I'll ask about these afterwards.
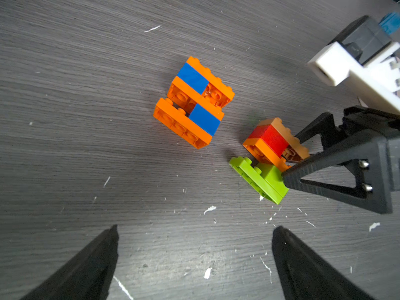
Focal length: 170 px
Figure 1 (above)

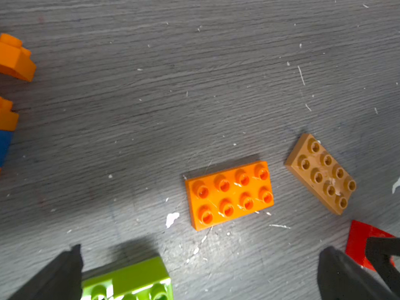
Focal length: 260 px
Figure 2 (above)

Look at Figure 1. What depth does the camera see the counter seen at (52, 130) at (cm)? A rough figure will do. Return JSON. {"estimate_cm": 15}
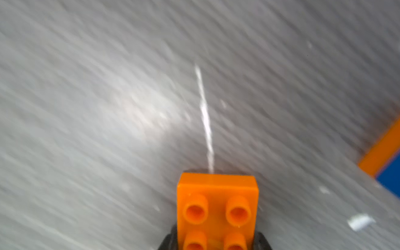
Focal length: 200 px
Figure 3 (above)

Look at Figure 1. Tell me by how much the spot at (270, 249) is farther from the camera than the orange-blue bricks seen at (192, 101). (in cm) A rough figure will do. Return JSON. {"estimate_cm": 4}
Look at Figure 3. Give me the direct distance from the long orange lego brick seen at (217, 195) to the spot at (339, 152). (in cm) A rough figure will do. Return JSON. {"estimate_cm": 5}
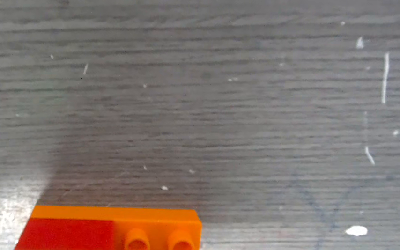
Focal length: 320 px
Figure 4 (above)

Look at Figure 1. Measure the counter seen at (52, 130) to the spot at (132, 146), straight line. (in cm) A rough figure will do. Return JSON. {"estimate_cm": 7}
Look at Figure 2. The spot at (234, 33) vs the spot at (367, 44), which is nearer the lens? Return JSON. {"estimate": "spot at (234, 33)"}
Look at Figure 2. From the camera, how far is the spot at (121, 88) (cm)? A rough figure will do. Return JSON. {"estimate_cm": 16}
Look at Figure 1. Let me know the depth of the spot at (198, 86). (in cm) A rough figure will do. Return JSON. {"estimate_cm": 18}
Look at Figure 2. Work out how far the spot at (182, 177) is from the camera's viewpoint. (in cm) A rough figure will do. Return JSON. {"estimate_cm": 18}
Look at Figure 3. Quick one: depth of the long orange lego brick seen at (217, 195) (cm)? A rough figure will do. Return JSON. {"estimate_cm": 7}
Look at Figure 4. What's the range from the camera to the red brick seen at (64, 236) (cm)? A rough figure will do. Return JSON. {"estimate_cm": 9}
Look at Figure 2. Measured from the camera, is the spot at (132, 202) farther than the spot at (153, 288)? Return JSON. {"estimate": true}
